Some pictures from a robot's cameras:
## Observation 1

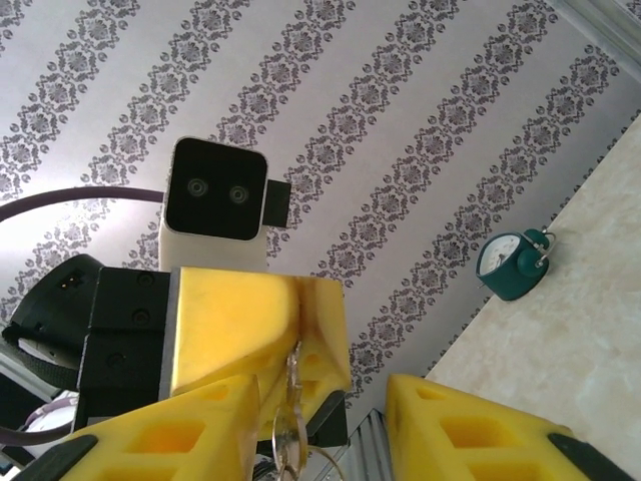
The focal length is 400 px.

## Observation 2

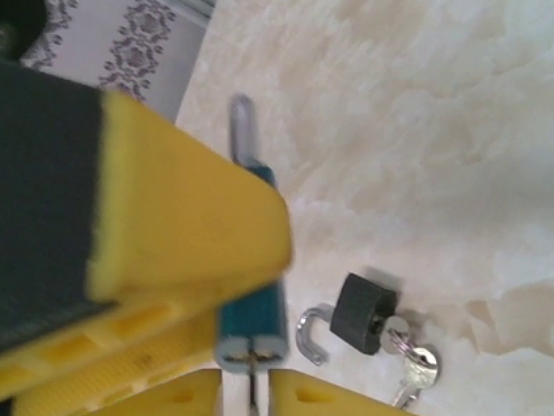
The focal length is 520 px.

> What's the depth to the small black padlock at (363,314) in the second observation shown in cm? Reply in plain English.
Somewhere near 24.2 cm.
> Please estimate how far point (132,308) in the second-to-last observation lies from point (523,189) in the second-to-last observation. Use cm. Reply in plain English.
Around 66.8 cm.
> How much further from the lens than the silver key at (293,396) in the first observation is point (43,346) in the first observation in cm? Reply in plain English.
Depth difference is 10.3 cm.
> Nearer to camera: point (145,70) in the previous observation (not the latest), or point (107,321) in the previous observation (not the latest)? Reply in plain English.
Point (107,321) in the previous observation (not the latest) sits closer.
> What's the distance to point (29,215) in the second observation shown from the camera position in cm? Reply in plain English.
About 6.9 cm from the camera.
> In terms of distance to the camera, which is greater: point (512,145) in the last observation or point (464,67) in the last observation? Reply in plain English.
Farther: point (464,67) in the last observation
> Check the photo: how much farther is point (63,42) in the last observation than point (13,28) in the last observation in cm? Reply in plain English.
Depth difference is 54.6 cm.
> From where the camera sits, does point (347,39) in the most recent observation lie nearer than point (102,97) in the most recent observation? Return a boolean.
false
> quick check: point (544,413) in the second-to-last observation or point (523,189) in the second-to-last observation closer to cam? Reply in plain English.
Point (544,413) in the second-to-last observation is closer.
